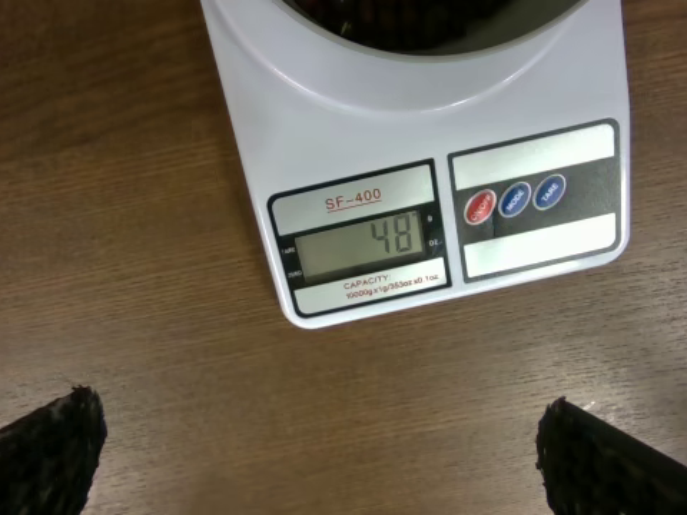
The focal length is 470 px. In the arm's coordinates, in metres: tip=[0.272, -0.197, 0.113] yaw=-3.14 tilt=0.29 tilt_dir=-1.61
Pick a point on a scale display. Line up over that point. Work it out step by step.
Scale display: pixel (378, 241)
Where the gripper would land: (325, 296)
Offset right in the picture ≈ 0.021 m
Offset up in the picture ≈ 0.025 m
Picture right, in the arm's axes = (cos(yaw), sin(yaw)) = (cos(-3.14), sin(-3.14)) = (-1.000, -0.002)
Picture up, in the arm's axes = (-sin(yaw), cos(yaw)) = (0.002, -1.000)
Move = offset right × picture right + offset up × picture up = 0.021 × (-1.000, -0.002) + 0.025 × (0.002, -1.000) = (-0.021, -0.025) m
Target = tip + move = (0.272, -0.197) + (-0.021, -0.025) = (0.251, -0.222) m
Length of the move = √((-0.021)² + (-0.025)²) = 0.033 m
Lined up already (within 0.02 m)? 0.033 ≥ 0.02, so no
